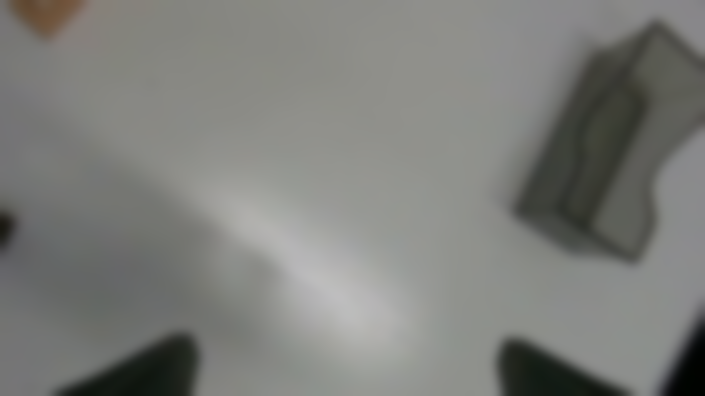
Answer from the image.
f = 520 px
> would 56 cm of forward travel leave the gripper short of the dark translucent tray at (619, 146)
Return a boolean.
False
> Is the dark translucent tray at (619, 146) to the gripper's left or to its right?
Right.
